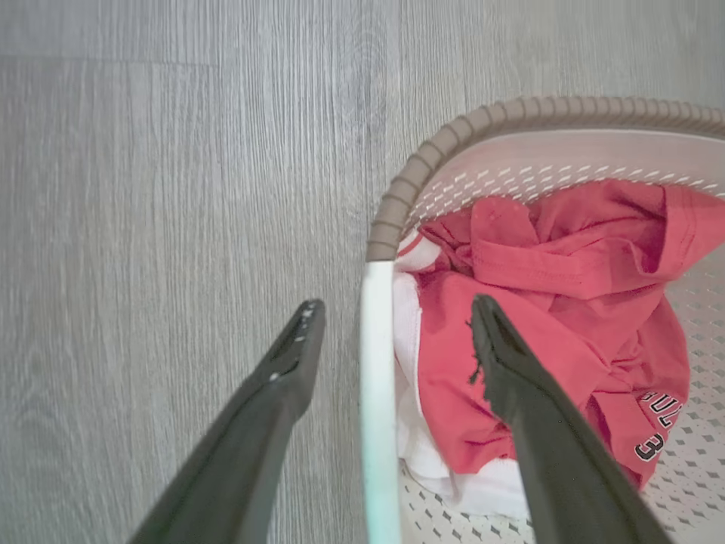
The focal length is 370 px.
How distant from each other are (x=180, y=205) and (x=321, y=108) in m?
0.12

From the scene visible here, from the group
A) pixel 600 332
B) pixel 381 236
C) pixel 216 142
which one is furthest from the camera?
pixel 216 142

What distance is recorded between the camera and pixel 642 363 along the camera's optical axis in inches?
10.45

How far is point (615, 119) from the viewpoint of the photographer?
148 mm

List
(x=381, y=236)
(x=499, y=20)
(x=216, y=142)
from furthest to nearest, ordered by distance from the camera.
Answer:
(x=499, y=20) → (x=216, y=142) → (x=381, y=236)

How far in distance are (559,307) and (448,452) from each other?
0.386ft

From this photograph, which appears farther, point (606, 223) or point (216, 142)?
point (216, 142)

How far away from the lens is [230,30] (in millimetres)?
267

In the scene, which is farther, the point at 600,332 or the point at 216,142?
the point at 216,142

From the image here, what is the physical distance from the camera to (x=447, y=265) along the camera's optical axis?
23.0 centimetres

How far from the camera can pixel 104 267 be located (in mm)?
253

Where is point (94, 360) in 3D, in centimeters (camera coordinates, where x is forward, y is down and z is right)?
(25.1, 5.6, -16.9)

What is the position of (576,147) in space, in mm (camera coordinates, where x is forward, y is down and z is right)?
(173, -64, 109)

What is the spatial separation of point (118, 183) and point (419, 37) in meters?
0.25

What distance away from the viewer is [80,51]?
0.826 feet

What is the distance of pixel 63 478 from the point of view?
9.75 inches

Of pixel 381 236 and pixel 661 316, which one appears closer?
pixel 381 236

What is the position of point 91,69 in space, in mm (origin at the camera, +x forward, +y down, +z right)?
(253, -134, -178)

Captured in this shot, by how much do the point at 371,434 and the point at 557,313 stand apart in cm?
17.9

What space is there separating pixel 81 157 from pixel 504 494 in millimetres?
345

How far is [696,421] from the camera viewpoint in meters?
0.25

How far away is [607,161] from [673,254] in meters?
0.07

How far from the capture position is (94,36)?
0.25 meters
